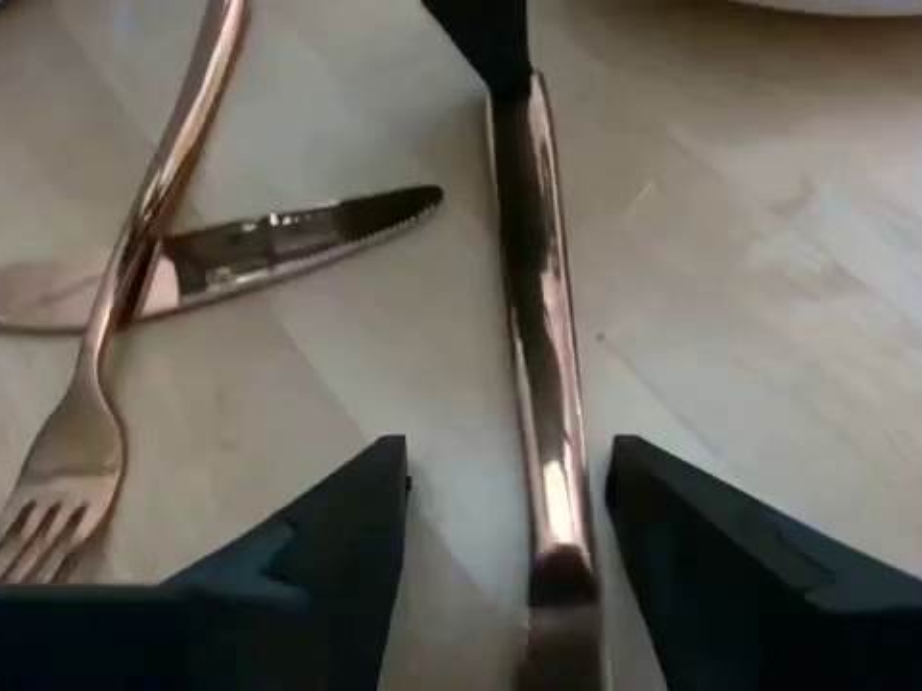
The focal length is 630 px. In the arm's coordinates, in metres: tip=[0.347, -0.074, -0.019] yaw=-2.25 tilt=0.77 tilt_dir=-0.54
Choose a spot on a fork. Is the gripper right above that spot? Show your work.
Fork: pixel (97, 423)
Where the gripper would land: (516, 456)
Error right in the picture ≈ -0.080 m
Error up in the picture ≈ 0.008 m
Picture right, in the arm's axes = (cos(yaw), sin(yaw)) = (cos(-2.25), sin(-2.25)) = (-0.628, -0.778)
Picture up, in the arm's axes = (-sin(yaw), cos(yaw)) = (0.778, -0.628)
Move = error right × picture right + error up × picture up = -0.080 × (-0.628, -0.778) + 0.008 × (0.778, -0.628) = (0.056, 0.057) m
New position = tip + move = (0.347, -0.074) + (0.056, 0.057) = (0.403, -0.017) m
Distance to move = √(0.056² + 0.057²) = 0.080 m
Lined up (within 0.02 m)? 0.080 ≥ 0.02, so no
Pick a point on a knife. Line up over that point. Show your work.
Knife: pixel (250, 240)
Where the gripper would land: (516, 456)
Error right in the picture ≈ -0.054 m
Error up in the picture ≈ 0.046 m
Picture right, in the arm's axes = (cos(yaw), sin(yaw)) = (cos(-2.25), sin(-2.25)) = (-0.628, -0.778)
Picture up, in the arm's axes = (-sin(yaw), cos(yaw)) = (0.778, -0.628)
Move = error right × picture right + error up × picture up = -0.054 × (-0.628, -0.778) + 0.046 × (0.778, -0.628) = (0.070, 0.013) m
New position = tip + move = (0.347, -0.074) + (0.070, 0.013) = (0.417, -0.061) m
Distance to move = √(0.070² + 0.013²) = 0.071 m
Lined up to begin with (within 0.02 m)? 0.071 ≥ 0.02, so no
